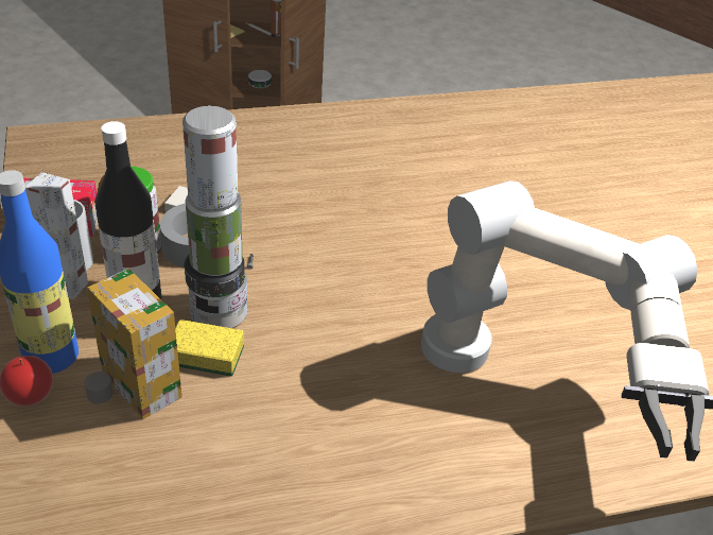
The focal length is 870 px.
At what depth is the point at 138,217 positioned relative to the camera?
117.7 cm

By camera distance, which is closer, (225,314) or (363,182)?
(225,314)

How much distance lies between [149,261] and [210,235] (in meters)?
0.136

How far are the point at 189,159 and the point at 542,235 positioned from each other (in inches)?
17.72

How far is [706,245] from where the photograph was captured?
1.507 m

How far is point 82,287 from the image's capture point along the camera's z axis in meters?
1.316

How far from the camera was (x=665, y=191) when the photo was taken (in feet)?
5.330

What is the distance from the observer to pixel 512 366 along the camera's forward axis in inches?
49.52

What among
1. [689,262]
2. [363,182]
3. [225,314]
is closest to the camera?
[689,262]

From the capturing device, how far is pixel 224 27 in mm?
2832

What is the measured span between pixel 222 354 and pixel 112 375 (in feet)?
0.485

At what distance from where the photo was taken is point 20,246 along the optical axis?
3.470 ft

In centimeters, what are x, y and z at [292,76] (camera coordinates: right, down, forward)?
(-21.3, -63.0, 287.3)

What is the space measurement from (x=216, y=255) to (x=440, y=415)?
1.224 feet

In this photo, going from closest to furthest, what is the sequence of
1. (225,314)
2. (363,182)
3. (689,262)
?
1. (689,262)
2. (225,314)
3. (363,182)

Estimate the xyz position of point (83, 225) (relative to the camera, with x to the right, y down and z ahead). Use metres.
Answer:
(-0.413, -0.063, 1.308)

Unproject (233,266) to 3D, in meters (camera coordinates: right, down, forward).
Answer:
(-0.171, -0.001, 1.207)

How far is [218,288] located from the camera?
1.209 m

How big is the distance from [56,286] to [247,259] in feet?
1.173

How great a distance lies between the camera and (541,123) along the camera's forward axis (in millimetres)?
1783

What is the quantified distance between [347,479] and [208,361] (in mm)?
257
